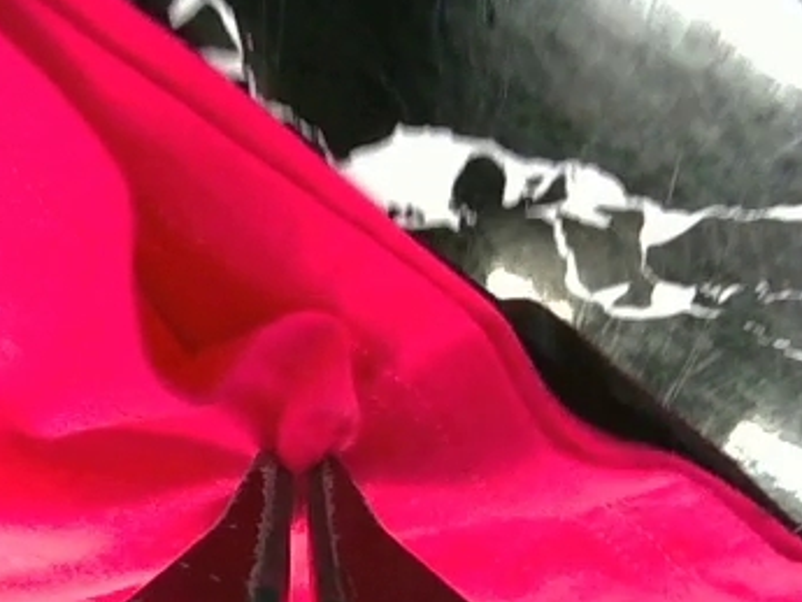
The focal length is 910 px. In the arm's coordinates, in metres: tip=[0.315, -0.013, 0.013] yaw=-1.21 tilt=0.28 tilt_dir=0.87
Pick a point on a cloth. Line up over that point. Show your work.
Cloth: pixel (305, 391)
Going straight down, the gripper lands at: (298, 477)
Offset right in the image ≈ 0.002 m
Offset up in the image ≈ 0.020 m
Image right, in the arm's axes = (cos(yaw), sin(yaw)) = (cos(-1.21), sin(-1.21)) = (0.353, -0.936)
Image up, in the arm's axes = (-sin(yaw), cos(yaw)) = (0.936, 0.353)
Move = offset right × image right + offset up × image up = 0.002 × (0.353, -0.936) + 0.020 × (0.936, 0.353) = (0.019, 0.005) m
Target = tip + move = (0.315, -0.013) + (0.019, 0.005) = (0.334, -0.008) m
Length of the move = √(0.019² + 0.005²) = 0.01965 m
Lined up already (within 0.02 m)? 0.01965 < 0.02, so yes
